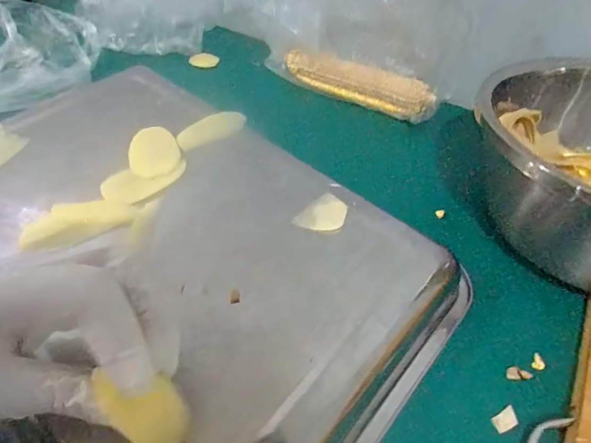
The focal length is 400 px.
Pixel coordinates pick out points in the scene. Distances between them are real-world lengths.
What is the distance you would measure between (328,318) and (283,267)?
0.055 metres

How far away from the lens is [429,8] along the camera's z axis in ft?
1.610

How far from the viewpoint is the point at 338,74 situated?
1.776ft

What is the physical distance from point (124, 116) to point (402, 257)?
0.342 meters

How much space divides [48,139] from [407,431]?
439 mm

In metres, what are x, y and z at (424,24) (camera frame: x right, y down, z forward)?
(0.165, -0.252, 0.507)

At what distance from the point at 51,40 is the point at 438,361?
644 mm

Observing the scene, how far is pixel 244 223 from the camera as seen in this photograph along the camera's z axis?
0.336 meters

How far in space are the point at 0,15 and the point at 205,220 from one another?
1.413ft

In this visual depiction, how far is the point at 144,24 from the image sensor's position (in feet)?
1.899

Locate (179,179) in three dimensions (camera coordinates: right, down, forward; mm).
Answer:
(-107, -39, 369)

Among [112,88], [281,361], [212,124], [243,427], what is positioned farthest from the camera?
[112,88]

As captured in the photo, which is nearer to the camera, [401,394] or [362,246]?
[401,394]

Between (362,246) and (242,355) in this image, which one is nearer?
(242,355)

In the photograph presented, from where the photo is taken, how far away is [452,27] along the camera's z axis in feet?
1.629

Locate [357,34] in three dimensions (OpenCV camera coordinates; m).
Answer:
(0.086, -0.258, 0.547)

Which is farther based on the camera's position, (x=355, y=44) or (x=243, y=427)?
(x=355, y=44)

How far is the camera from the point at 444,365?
0.310 m

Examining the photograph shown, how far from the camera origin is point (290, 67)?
56.8 centimetres

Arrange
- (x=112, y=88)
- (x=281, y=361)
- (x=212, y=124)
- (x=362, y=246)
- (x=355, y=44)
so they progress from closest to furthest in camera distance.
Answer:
(x=281, y=361), (x=362, y=246), (x=212, y=124), (x=112, y=88), (x=355, y=44)

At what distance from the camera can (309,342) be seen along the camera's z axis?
267 millimetres

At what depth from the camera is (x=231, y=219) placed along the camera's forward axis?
1.111 feet

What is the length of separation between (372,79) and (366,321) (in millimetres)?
365
